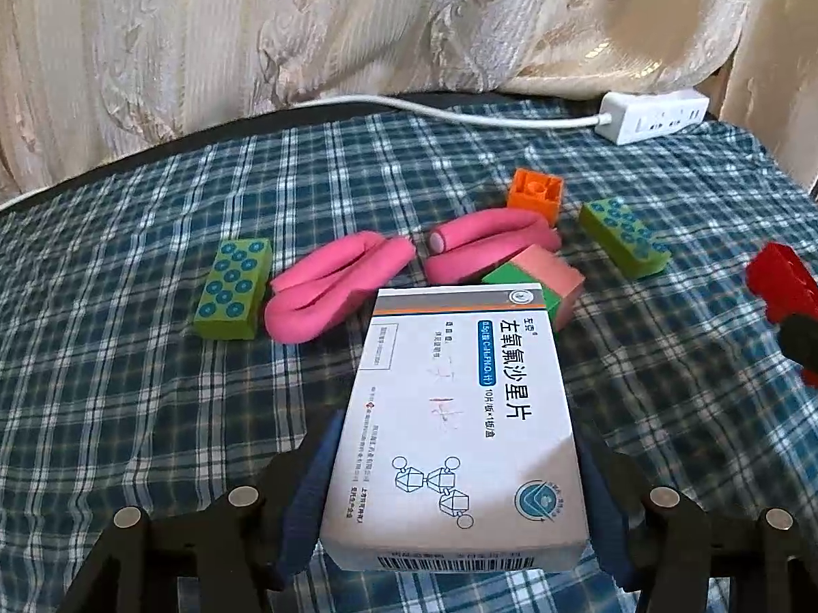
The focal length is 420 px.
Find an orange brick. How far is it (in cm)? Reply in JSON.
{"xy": [532, 190], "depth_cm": 25.7}
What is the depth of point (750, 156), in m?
0.391
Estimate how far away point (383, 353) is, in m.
0.132
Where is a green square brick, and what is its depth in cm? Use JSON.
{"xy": [229, 310], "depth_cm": 18.3}
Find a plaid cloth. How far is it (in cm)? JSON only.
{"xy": [92, 316], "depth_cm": 18.9}
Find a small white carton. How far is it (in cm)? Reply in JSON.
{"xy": [456, 470], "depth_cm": 9.7}
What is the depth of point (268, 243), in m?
0.220
